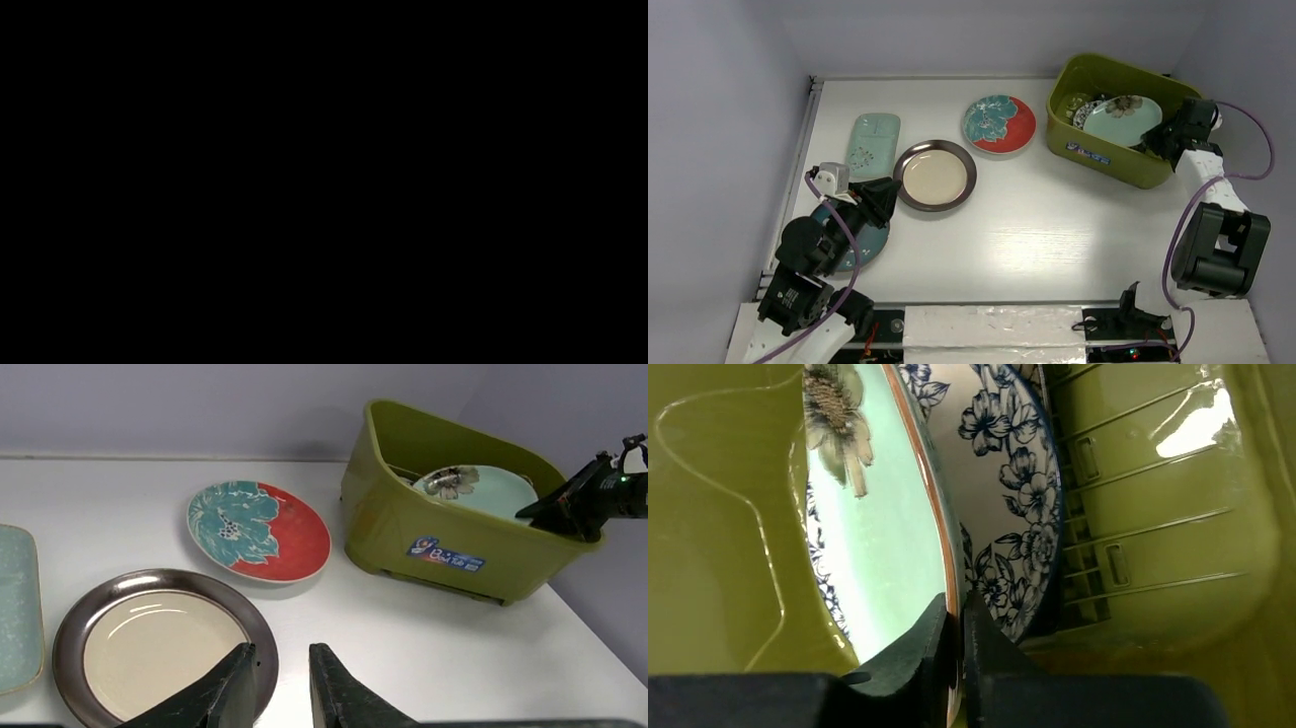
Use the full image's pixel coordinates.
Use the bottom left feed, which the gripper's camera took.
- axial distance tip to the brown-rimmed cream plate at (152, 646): 17.3 centimetres
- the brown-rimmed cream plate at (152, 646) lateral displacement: left 15.0 centimetres
